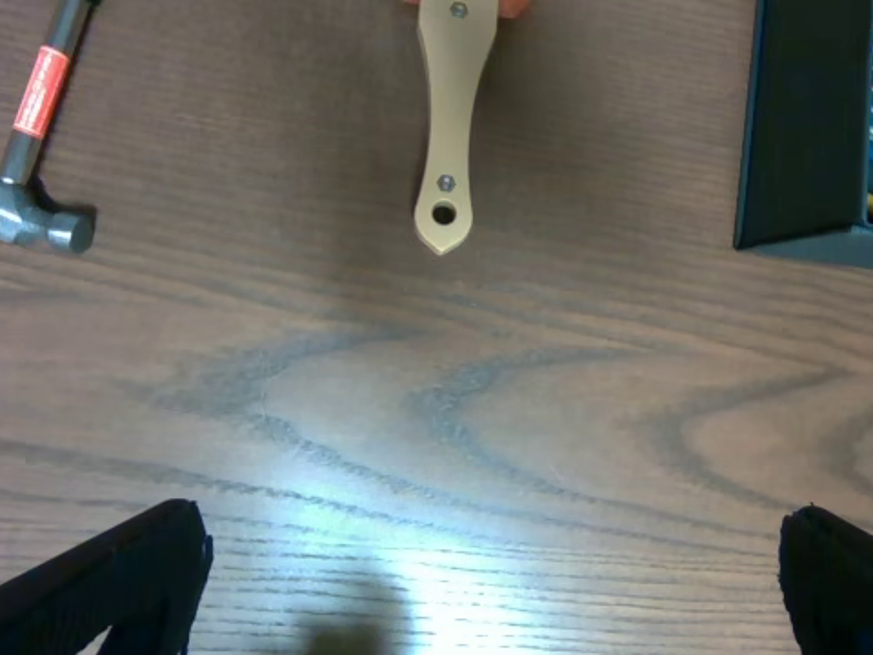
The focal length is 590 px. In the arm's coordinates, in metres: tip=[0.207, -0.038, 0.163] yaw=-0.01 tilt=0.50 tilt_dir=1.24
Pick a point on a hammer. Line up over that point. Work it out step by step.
Hammer: at (4, 215)
Going straight down, the gripper lands at: (426, 409)
Gap right in the picture ≈ -0.166 m
Gap up in the picture ≈ 0.077 m
Picture right, in the arm's axes = (cos(yaw), sin(yaw)) = (cos(-0.01), sin(-0.01)) = (1.000, -0.010)
Picture up, in the arm's axes = (-sin(yaw), cos(yaw)) = (0.010, 1.000)
Move = gap right × picture right + gap up × picture up = -0.166 × (1.000, -0.010) + 0.077 × (0.010, 1.000) = (-0.165, 0.079) m
Target = tip + move = (0.207, -0.038) + (-0.165, 0.079) = (0.042, 0.041) m
Distance to move = √((-0.165)² + 0.079²) = 0.183 m
Lined up before moving (within 0.02 m)? 0.183 ≥ 0.02, so no
